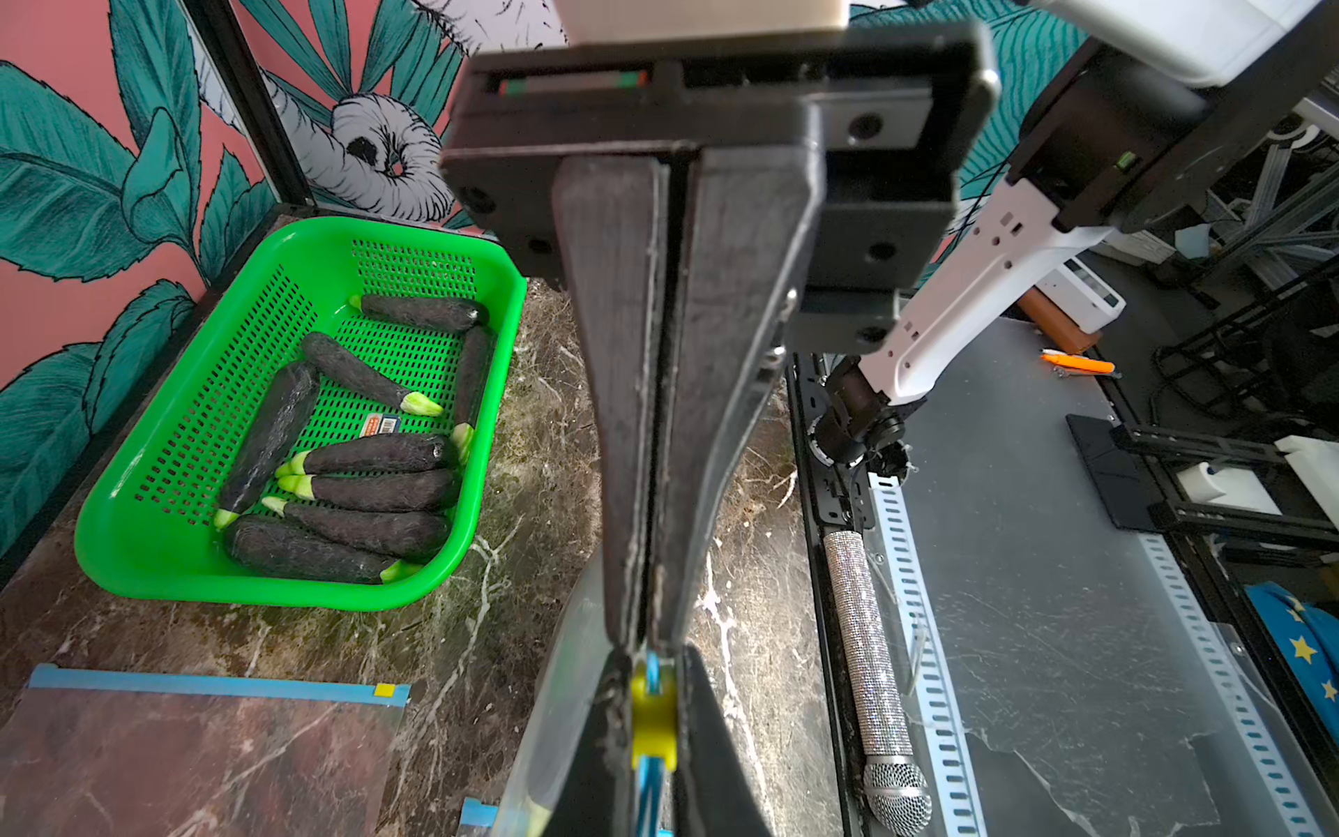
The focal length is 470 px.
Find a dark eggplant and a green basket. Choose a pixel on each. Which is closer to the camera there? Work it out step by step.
Dark eggplant: pixel (295, 388), depth: about 47.4 cm
Green basket: pixel (146, 538), depth: about 36.1 cm
Compare the depths: 36.1 < 47.4
Answer: green basket
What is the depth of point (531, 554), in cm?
46.8
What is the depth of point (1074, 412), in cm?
71.4
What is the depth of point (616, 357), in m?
0.076
